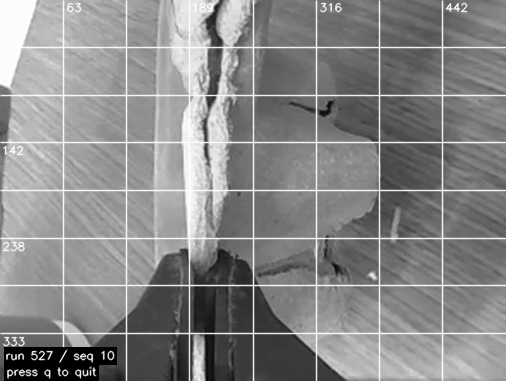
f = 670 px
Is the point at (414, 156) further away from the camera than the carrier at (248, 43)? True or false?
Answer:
True.
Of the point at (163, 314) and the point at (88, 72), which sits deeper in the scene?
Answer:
The point at (88, 72).
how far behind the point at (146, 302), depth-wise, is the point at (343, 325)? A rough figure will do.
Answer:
11 cm.
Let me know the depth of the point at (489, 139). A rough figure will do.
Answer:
19 cm.
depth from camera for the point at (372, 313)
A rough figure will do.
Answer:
21 cm.
